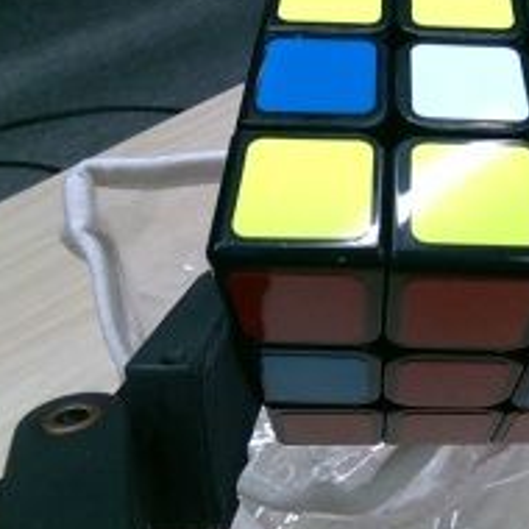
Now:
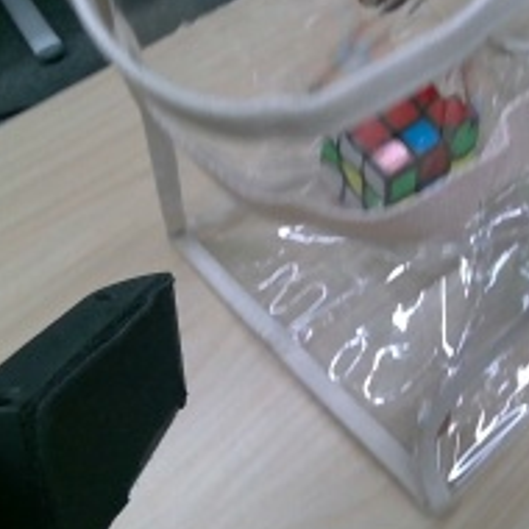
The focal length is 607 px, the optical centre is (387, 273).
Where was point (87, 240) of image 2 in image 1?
[23, 394]
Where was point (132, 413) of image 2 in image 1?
on the gripper
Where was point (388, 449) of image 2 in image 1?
out of view
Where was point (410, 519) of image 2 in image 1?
out of view
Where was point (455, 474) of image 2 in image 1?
out of view
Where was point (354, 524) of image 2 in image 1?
out of view
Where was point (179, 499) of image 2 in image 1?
out of view
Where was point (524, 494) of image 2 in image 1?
out of view
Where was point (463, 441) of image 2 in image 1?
out of view
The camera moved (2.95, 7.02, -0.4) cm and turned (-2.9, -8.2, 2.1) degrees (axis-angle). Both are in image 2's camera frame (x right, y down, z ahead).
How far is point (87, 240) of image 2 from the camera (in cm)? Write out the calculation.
In image 1: (23, 394)
Lens distortion: small
With the camera's turn undone = (23, 394) rotated by (2.9, 8.2, -2.1) degrees = (139, 366)
Shift in y = 366 − 240 = 126 px
Pixels from centre = 366 − 273 = 93 px
Depth = (focal length × move down − pixels from centre × move ahead) ÷ shift = (607 × 7.02 − 93 × (-0.4)) ÷ 126 = (4261.14 − (-37.2)) ÷ 126 = 4298.34 ÷ 126 = 34.1 cm
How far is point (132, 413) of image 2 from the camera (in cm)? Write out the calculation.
In image 1: it moves with the camera, so can't triangulate
Estimated depth ≈ 7.9 cm
